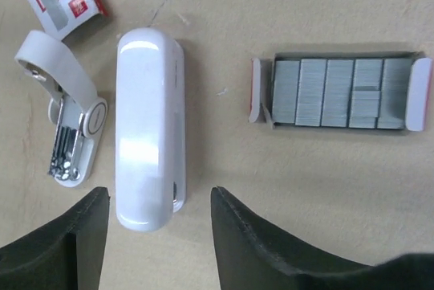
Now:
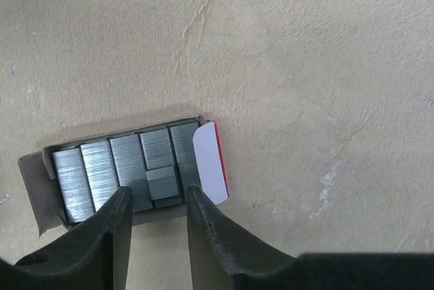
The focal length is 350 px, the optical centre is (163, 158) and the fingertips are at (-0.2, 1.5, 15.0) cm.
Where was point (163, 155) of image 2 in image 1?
[372, 81]
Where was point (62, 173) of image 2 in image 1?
[278, 81]
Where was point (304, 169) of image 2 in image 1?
out of view
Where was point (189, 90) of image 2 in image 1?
[411, 31]
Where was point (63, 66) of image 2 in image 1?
out of view
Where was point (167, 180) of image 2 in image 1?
[369, 102]
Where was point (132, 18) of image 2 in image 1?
out of view
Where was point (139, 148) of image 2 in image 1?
[351, 72]
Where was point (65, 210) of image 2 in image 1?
[271, 110]
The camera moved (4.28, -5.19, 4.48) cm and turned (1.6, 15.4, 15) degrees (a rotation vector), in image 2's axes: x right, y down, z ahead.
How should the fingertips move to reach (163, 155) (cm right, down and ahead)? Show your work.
In image 1: (372, 81)
Lens distortion: small
Corrected for the turn = (372, 81) rotated by (-1.6, -15.4, -15) degrees = (238, 64)
Disparity in y = 64 − 155 = -91 px
Pixels from centre = 64 − 158 = -94 px
Depth = (focal length × move down − pixels from centre × move ahead) ÷ disparity = (350 × (-5.19) − (-94) × 4.48) ÷ (-91) = (-1816.5 − (-421.12)) ÷ (-91) = -1395.38 ÷ (-91) = 15.3 cm
Right of the camera = (x − centre x) × depth ÷ focal length = (163 − 163) × 15.3 ÷ 350 = 0.0 cm
Down from the camera = (y − centre y) × depth ÷ focal length = (155 − 158) × 15.3 ÷ 350 = -0.1 cm
From the fingertips = (right, down, depth) − fingertips = (0.0, -0.1, 15.3) − (-0.2, 1.5, 15.0) = (0.2, -1.6, 0.3) cm
If I closed now, would that point be between the fingertips? no
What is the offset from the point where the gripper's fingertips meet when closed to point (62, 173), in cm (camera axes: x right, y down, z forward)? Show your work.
In image 1: (278, 81)
Lens distortion: small
Corrected for the turn = (278, 81) rotated by (-1.6, -15.4, -15) degrees = (160, 80)
Disparity in x = 160 − 62 = 98 px
Pixels from centre = 160 − 163 = -3 px
Depth = (focal length × move right − pixels from centre × move ahead) ÷ disparity = (350 × 4.28 − (-3) × 4.48) ÷ 98 = (1498 − (-13.44)) ÷ 98 = 1511.44 ÷ 98 = 15.4 cm
Right of the camera = (x − centre x) × depth ÷ focal length = (62 − 163) × 15.4 ÷ 350 = -4.4 cm
Down from the camera = (y − centre y) × depth ÷ focal length = (173 − 158) × 15.4 ÷ 350 = 0.7 cm
From the fingertips = (right, down, depth) − fingertips = (-4.4, 0.7, 15.4) − (-0.2, 1.5, 15.0) = (-4.2, -0.8, 0.4) cm
If I closed now, would that point be between the fingertips? maybe
